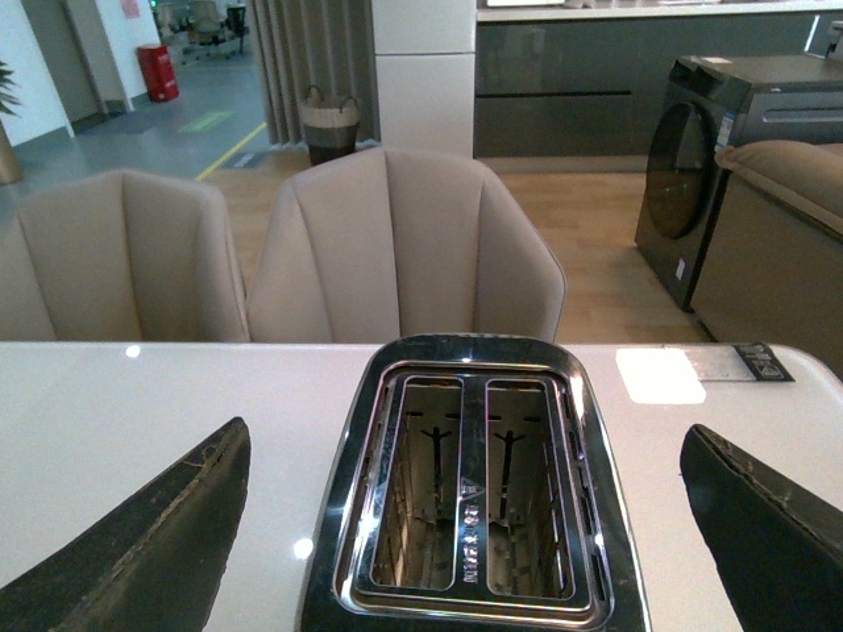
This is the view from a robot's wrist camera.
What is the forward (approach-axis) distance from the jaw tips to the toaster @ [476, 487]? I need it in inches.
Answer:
Roughly 4.5 inches.
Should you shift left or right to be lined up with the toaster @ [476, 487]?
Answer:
Right.
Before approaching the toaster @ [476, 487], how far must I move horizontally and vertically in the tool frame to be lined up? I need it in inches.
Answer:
0.8 inches to the right and 5.5 inches down.
